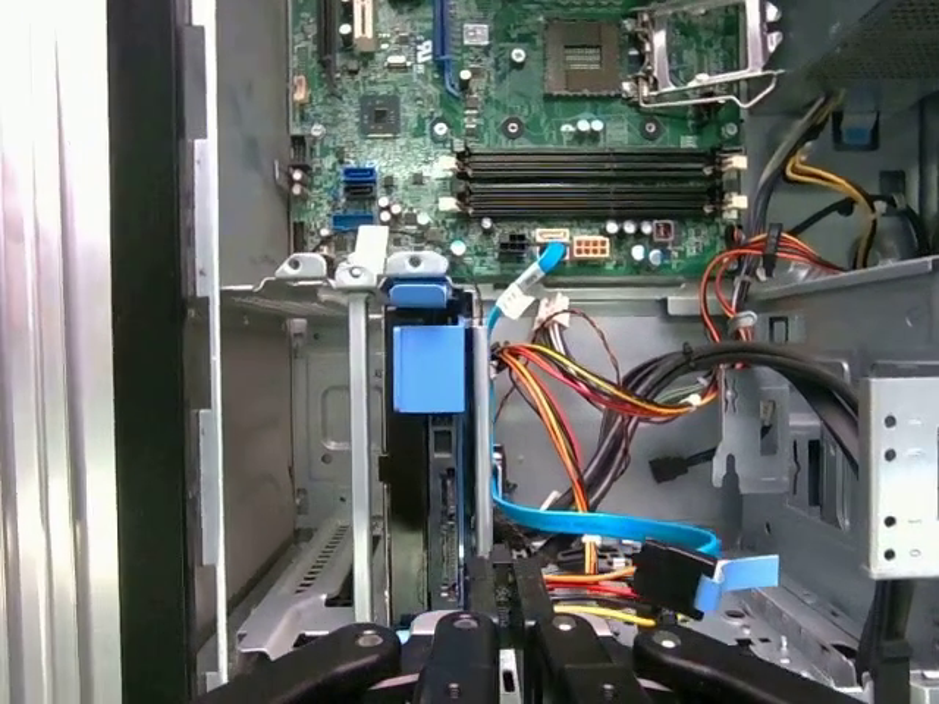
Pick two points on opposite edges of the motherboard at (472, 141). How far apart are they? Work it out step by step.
True size ≈ 24.4 cm
Edge pixels: (292, 141), (740, 141)
Size in the image = 740 - 292 = 448 px
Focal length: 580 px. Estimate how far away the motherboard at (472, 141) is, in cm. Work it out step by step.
Depth = focal length * true size / size in the image = 580 * 24.4 / 448 = 31.6 cm
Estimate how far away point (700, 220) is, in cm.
32.0
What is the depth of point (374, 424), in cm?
18.1
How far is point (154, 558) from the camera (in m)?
0.16
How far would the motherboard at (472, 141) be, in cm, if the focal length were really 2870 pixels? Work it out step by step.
Depth = focal length * true size / size in the image = 2870 * 24.4 / 448 = 156.3 cm
